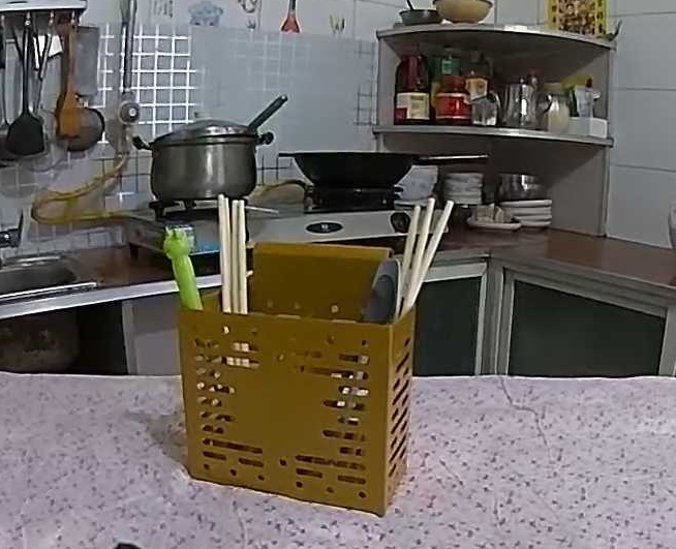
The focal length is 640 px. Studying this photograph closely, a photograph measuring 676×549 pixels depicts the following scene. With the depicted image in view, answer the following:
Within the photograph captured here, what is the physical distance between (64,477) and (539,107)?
1766 millimetres

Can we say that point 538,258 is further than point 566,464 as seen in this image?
Yes

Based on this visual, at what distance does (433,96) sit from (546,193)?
0.51 m

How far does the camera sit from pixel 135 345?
1.15 m

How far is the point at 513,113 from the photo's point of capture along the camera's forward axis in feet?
6.09

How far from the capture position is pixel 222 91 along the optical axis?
68.82 inches

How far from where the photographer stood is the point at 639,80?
1752mm

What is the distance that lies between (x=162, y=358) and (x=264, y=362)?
2.774ft

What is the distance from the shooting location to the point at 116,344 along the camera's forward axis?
115.0 cm

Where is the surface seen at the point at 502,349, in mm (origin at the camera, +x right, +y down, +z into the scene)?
(424, 192, 1597)

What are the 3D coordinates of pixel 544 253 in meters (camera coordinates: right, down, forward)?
(0.510, -0.058, 1.531)

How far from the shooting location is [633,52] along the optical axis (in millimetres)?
1761

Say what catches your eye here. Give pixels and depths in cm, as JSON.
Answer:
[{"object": "yellow perforated utensil holder", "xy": [299, 408], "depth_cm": 41.4}, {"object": "green frog-topped utensil", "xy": [182, 269], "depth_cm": 42.7}]

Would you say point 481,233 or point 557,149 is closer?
point 481,233

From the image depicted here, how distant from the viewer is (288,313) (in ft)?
1.60

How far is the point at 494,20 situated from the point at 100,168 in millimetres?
1513

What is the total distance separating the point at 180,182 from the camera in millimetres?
1353

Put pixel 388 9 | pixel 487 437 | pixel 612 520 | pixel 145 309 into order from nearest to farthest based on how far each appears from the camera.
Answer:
pixel 612 520 < pixel 487 437 < pixel 145 309 < pixel 388 9
